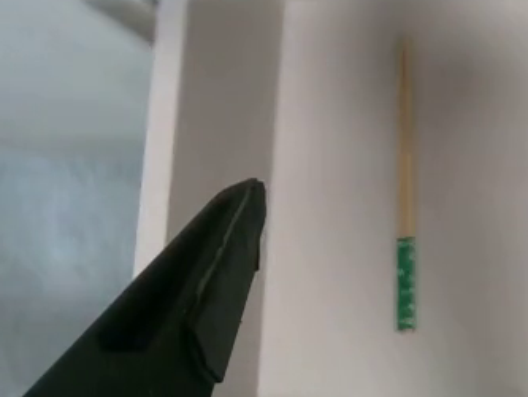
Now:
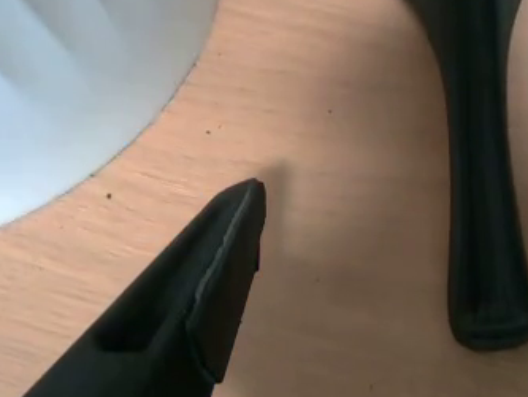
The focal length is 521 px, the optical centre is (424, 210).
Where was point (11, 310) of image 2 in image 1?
out of view
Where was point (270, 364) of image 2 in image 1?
out of view
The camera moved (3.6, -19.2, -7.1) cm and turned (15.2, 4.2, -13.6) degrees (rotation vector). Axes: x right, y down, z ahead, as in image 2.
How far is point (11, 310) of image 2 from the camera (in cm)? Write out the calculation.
In image 1: out of view, so can't triangulate
Depth: about 16.0 cm
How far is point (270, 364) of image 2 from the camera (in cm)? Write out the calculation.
In image 1: out of view, so can't triangulate
Depth: about 14.9 cm
